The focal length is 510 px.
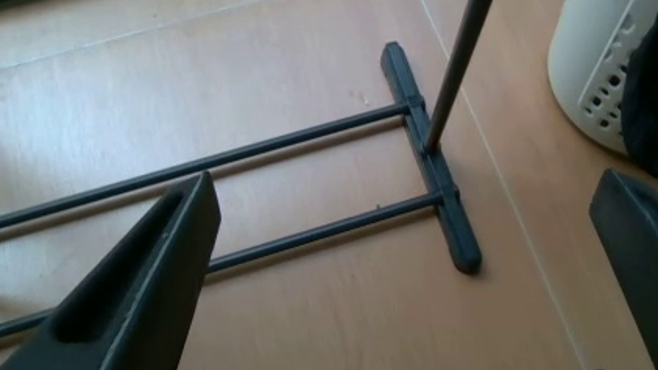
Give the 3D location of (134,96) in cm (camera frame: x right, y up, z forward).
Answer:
(-32.5, 14.9, 89.7)

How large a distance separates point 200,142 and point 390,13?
16.13 inches

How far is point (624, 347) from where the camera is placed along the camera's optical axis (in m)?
0.69

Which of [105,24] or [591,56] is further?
[105,24]

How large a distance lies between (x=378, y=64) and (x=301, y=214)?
0.987 ft

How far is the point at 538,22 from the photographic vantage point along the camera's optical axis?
91.2 centimetres

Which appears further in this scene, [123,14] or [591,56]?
[123,14]

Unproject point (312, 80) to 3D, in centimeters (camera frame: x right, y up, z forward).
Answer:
(-2.6, 17.8, 88.8)

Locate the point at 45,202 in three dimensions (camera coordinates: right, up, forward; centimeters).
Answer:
(-44.1, -2.8, 83.4)

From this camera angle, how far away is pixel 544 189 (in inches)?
31.03

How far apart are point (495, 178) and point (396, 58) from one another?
0.26 metres

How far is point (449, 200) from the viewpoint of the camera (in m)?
0.76

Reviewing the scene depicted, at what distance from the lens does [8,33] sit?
96.4cm

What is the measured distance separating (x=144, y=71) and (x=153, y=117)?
0.10 metres

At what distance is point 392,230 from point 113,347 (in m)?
0.65

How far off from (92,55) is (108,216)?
0.31 metres

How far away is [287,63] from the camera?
90.4 cm

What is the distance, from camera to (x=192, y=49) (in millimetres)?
927

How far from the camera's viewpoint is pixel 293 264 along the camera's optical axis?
0.77 meters

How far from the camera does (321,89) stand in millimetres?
880
